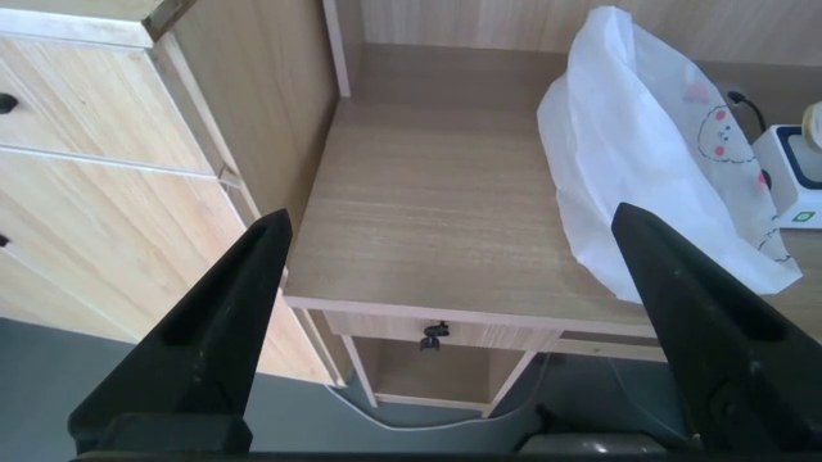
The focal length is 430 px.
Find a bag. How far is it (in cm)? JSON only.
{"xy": [649, 149], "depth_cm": 39.4}
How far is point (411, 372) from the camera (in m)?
0.964
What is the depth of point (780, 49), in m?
0.640
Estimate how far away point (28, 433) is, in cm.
102.1
